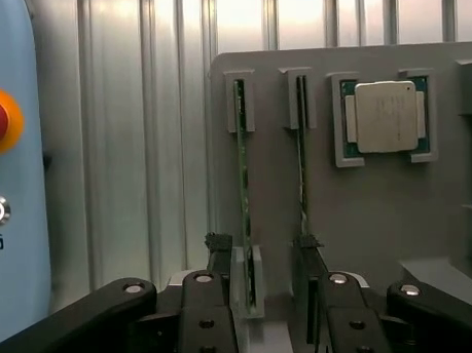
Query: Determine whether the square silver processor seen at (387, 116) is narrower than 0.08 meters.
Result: Yes
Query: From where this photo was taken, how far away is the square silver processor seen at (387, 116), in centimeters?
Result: Approximately 24.6 centimeters.
